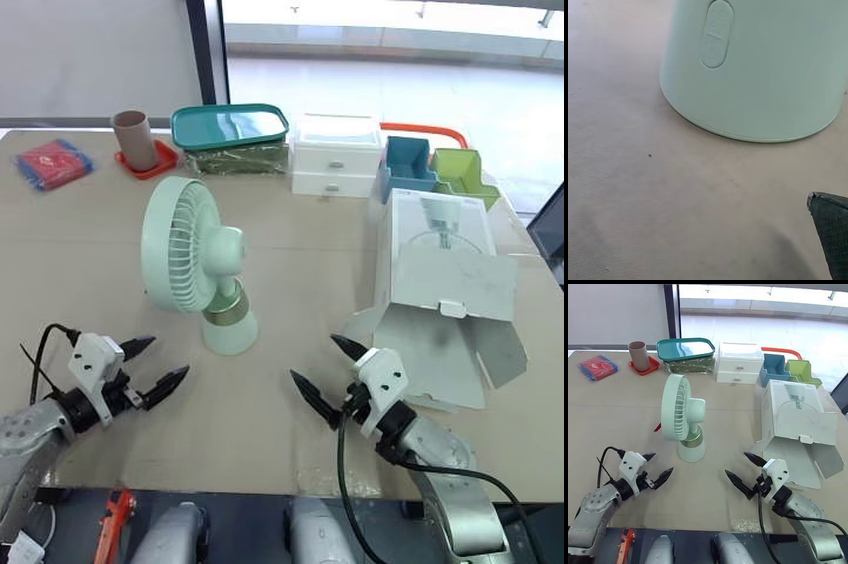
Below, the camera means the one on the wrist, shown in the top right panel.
[request] How far does the oval button seen at <716, 32> extend at its longest in cm?
[reply] 2.3 cm.
[request] The oval button seen at <716, 32> — depth in cm?
[reply] 12.4 cm.
